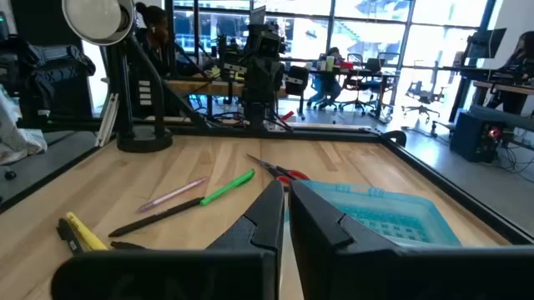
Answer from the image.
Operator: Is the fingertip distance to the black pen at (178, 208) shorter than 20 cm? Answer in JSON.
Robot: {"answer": false}
